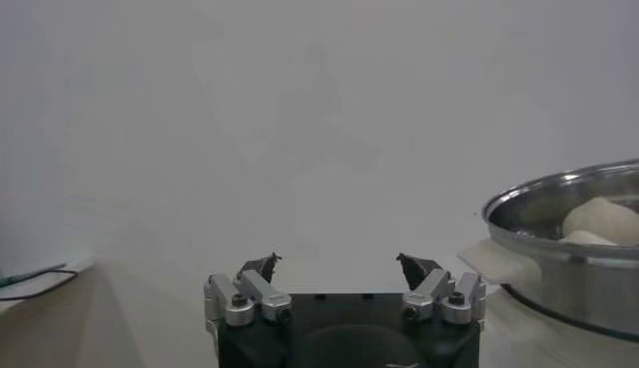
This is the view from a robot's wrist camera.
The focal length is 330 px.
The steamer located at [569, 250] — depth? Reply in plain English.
Looks like 25.3 centimetres.
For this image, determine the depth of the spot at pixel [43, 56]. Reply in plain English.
57.3 centimetres.
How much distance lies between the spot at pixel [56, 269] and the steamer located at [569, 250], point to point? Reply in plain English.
approx 77.7 centimetres
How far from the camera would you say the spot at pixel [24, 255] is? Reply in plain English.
63.7 centimetres.
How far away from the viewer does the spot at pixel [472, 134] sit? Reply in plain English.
Roughly 64.4 centimetres.
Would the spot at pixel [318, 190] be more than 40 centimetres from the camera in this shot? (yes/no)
yes
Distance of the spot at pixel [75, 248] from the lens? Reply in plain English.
Around 64.0 centimetres.
